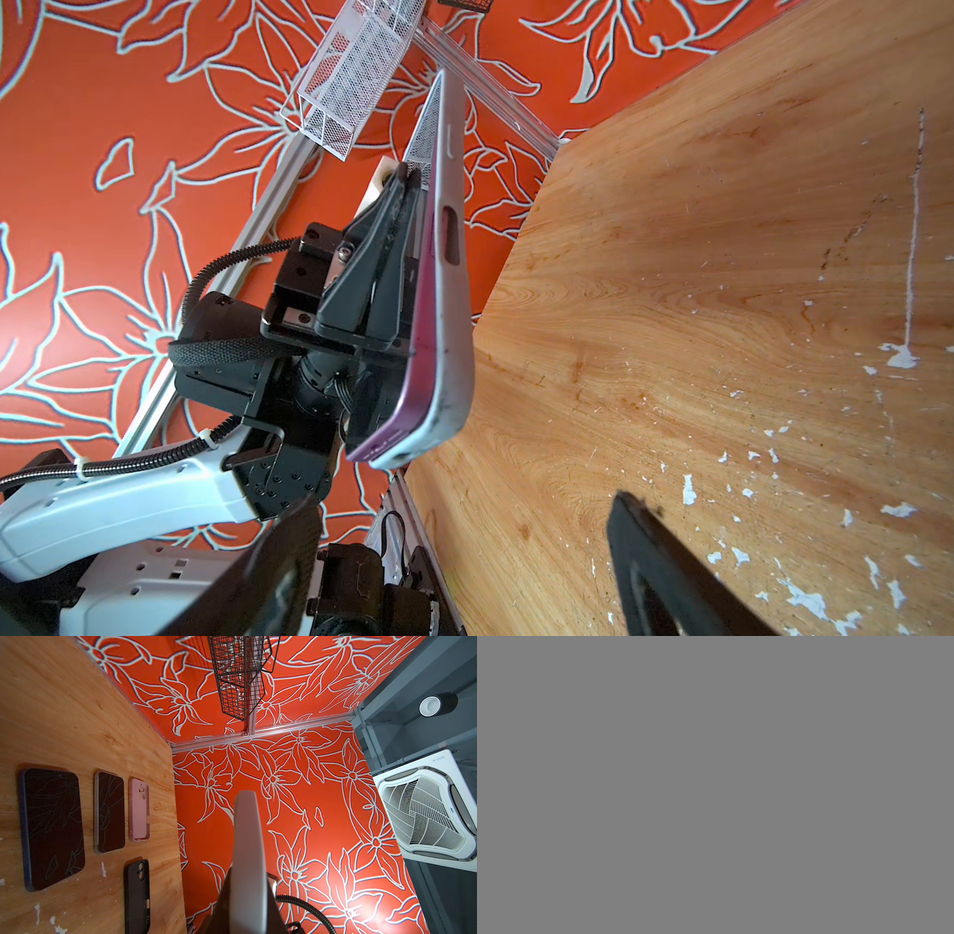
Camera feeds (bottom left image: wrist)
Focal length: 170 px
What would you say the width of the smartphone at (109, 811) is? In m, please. I'd put it at 0.061 meters.
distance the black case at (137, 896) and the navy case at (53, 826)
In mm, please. The distance is about 234 millimeters.
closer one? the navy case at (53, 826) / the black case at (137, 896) The navy case is closest.
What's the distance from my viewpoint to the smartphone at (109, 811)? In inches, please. The smartphone at (109, 811) sits about 13.3 inches away.
